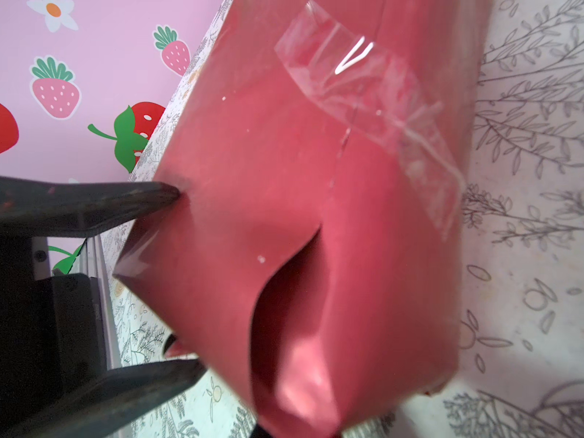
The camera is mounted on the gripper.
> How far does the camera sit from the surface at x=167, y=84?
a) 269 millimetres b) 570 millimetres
b) 570 millimetres
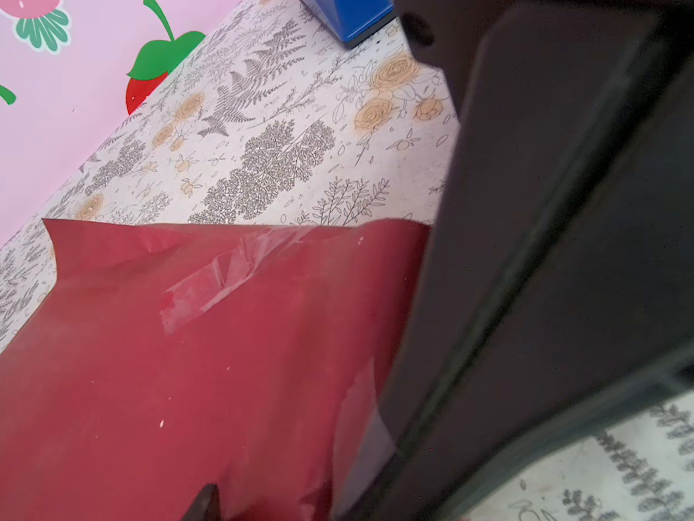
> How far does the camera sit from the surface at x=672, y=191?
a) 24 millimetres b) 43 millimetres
b) 43 millimetres
